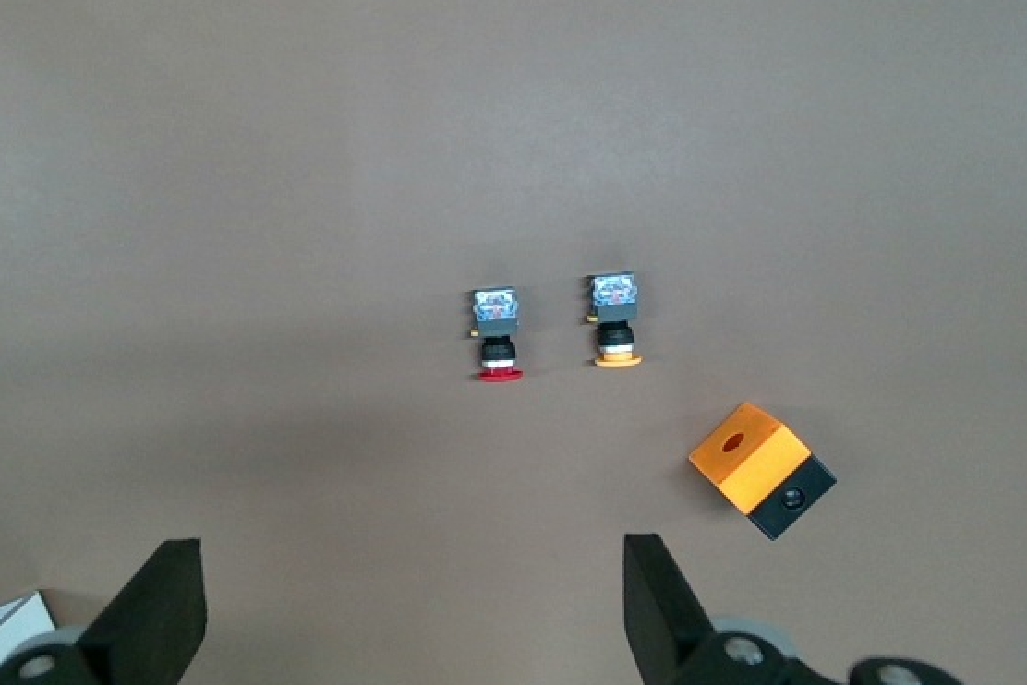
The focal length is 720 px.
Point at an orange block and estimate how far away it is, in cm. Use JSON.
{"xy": [749, 453], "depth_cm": 56.1}
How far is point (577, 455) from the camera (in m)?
0.627
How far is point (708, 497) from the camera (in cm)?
63.3
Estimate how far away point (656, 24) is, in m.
0.590
